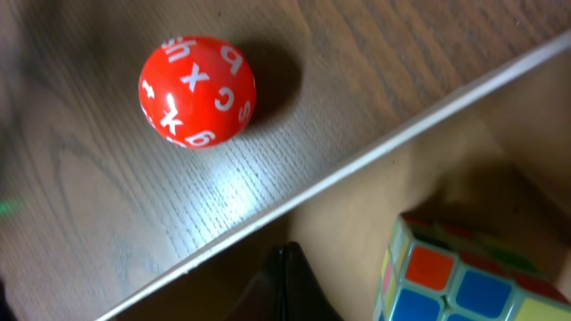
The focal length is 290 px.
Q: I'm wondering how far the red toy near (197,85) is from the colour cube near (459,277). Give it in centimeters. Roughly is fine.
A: That's roughly 14 cm.
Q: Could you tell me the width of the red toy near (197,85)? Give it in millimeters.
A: My estimate is 60 mm.
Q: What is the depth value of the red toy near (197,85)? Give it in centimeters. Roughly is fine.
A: It's roughly 14 cm from the lens.
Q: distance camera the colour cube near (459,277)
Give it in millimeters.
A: I'd say 113 mm.
